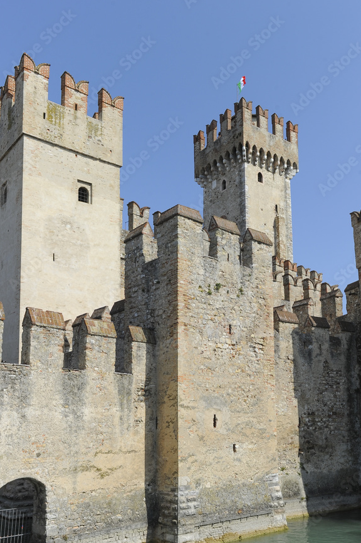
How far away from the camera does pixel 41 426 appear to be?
10.9m

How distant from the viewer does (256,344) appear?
1438cm

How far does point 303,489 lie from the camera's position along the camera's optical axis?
15.5 meters

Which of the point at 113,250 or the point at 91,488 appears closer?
the point at 91,488

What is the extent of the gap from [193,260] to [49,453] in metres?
5.35

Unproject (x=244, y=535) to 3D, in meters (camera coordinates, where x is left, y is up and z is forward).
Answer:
(-1.49, -6.15, 12.88)

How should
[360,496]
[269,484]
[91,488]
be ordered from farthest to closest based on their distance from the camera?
[360,496]
[269,484]
[91,488]

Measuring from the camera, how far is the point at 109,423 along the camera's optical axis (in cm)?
1202

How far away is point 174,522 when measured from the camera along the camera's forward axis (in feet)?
38.7

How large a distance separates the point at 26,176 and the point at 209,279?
279 inches

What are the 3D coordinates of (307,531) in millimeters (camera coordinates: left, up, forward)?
(-3138, -6432, 13705)

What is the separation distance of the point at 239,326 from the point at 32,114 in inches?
368

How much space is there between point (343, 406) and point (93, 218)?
994cm

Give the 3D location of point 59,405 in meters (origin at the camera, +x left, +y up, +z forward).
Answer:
(2.44, -2.70, 11.21)

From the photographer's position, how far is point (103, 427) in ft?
39.0

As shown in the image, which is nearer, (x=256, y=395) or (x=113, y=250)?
(x=256, y=395)

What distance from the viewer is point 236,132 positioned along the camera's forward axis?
36508 mm

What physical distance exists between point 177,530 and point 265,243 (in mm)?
7440

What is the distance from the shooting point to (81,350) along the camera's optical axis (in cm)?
1192

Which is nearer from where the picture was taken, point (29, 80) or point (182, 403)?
point (182, 403)

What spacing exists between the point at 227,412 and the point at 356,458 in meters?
6.11

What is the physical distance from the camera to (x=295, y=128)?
3995cm

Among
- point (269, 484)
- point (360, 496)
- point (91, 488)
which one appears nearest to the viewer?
point (91, 488)
